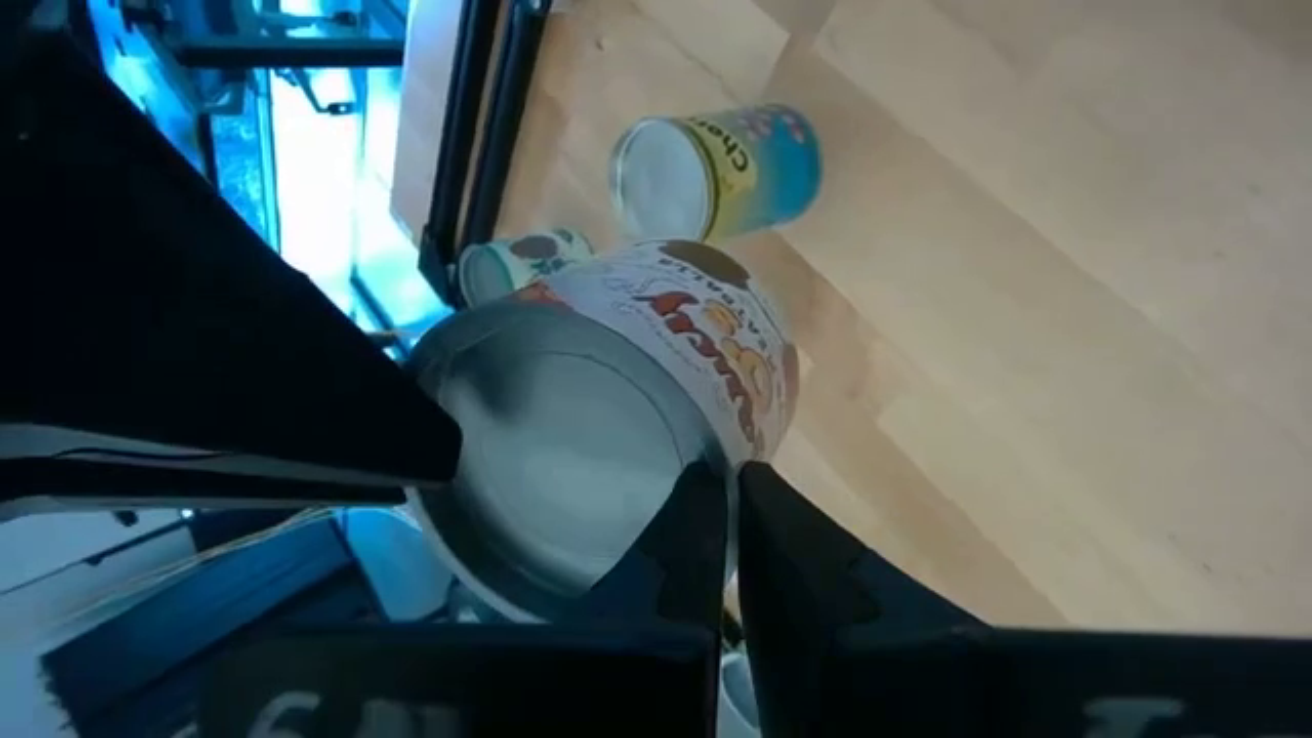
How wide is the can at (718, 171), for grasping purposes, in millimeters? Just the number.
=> 62
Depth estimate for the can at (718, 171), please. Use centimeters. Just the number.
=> 31.4
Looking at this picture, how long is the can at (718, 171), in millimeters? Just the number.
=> 116
